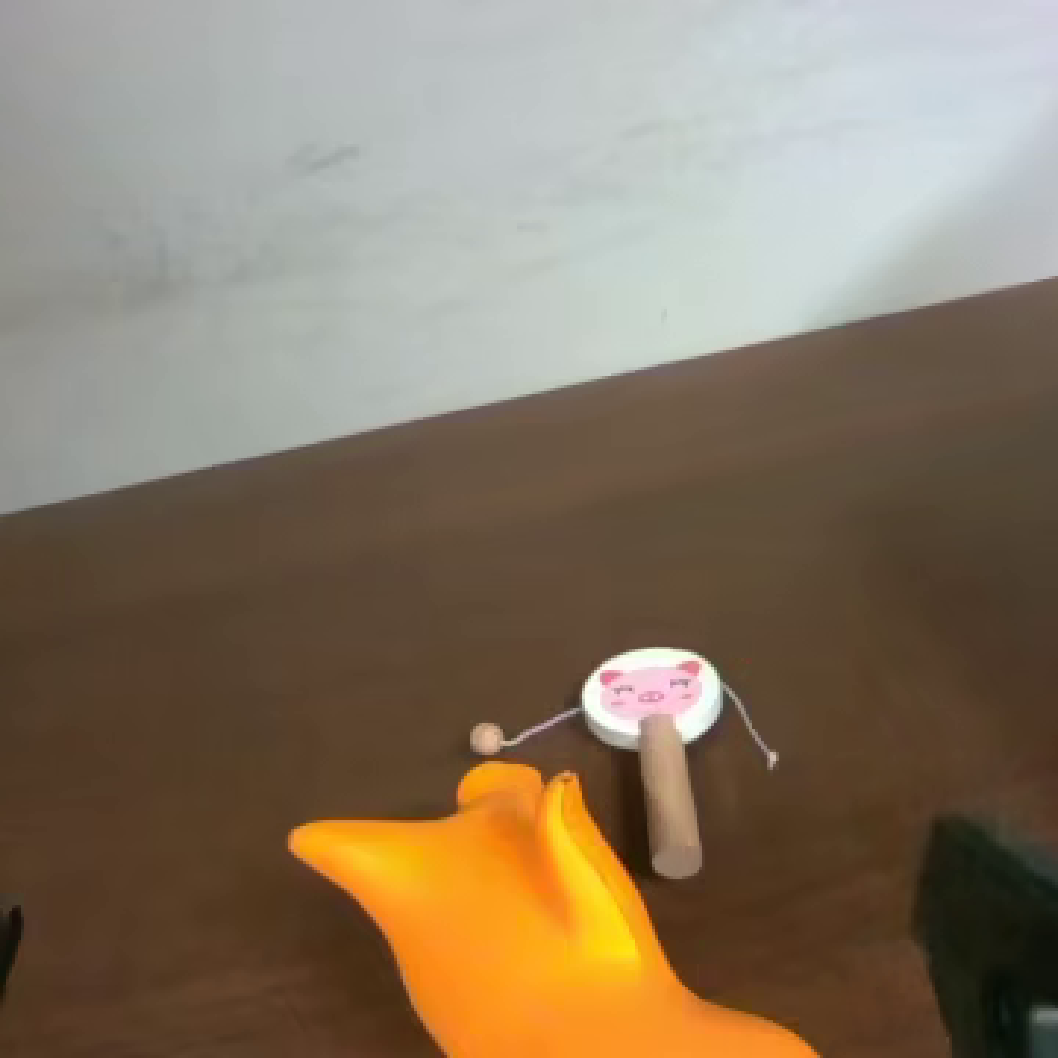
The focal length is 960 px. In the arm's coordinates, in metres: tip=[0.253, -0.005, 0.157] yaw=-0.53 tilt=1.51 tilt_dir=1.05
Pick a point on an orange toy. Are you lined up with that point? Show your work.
Orange toy: at (492, 886)
Where the gripper would land if lowered vertically: below the picture
Error right in the picture ~ -0.017 m
Error up in the picture ~ 0.089 m
Picture right, in the arm's axes = (cos(yaw), sin(yaw)) = (cos(-0.53), sin(-0.53)) = (0.863, -0.506)
Picture up, in the arm's axes = (-sin(yaw), cos(yaw)) = (0.506, 0.863)
Move = error right * picture right + error up * picture up = -0.017 * (0.863, -0.506) + 0.089 * (0.506, 0.863) = (0.030, 0.085) m
Target = tip + move = (0.253, -0.005) + (0.030, 0.085) = (0.283, 0.080) m
Length of the move = sqrt(0.030**2 + 0.085**2) = 0.090 m
Lined up (within 0.02 m)? 0.090 >= 0.02, so no
